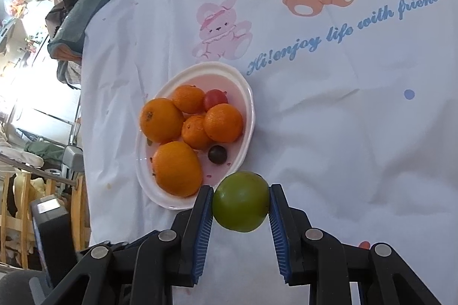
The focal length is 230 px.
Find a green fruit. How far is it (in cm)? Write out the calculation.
Pixel: (240, 199)
Edge pixels: (240, 171), (240, 231)
Apparent size = 231 − 171 = 60 px
Real size ≈ 3.1 cm
Distance = focal length × real size / apparent size = 230 × 3.1 / 60 = 11.9 cm
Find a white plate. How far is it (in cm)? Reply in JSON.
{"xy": [209, 76], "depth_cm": 30.8}
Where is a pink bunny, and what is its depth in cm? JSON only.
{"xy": [228, 40], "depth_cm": 32.4}
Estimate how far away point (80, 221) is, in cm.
115.1
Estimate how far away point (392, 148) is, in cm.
16.3
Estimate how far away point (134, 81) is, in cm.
41.6
